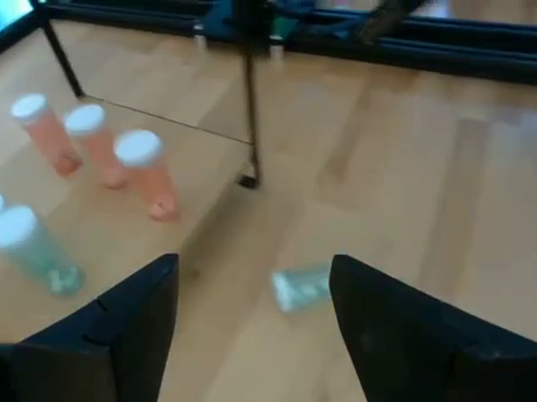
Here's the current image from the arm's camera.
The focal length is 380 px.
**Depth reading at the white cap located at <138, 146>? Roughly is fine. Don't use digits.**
two hundred twenty millimetres

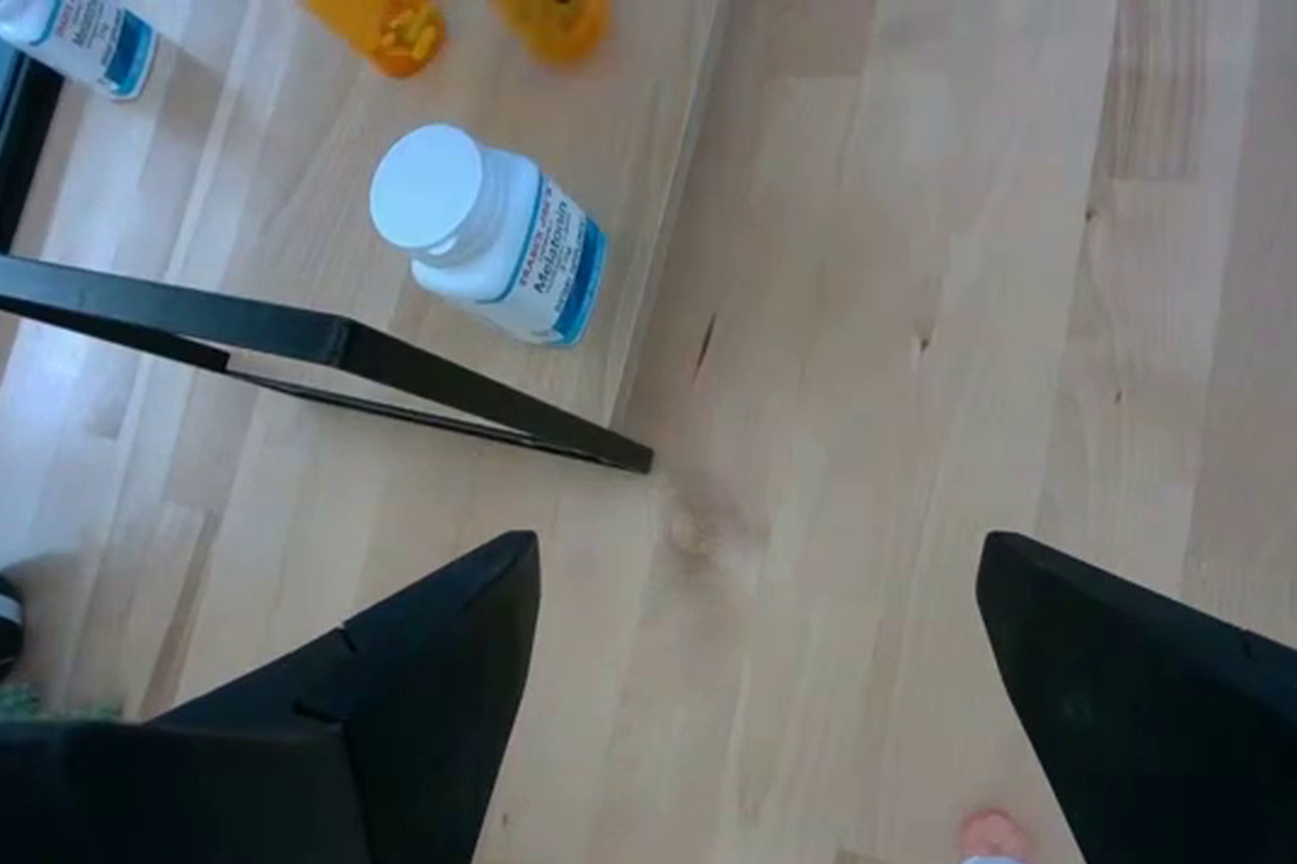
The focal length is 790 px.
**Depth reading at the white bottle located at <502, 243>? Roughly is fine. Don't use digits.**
two hundred forty-two millimetres

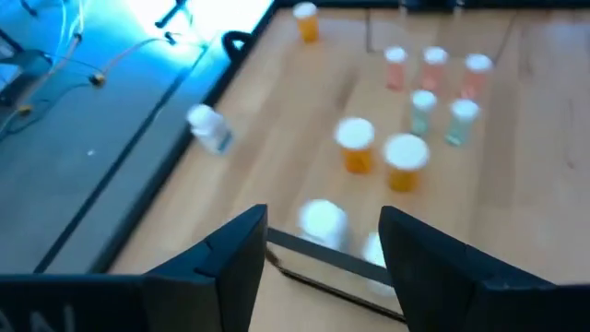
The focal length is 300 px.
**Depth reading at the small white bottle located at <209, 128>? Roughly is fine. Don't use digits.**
four hundred eighty-seven millimetres

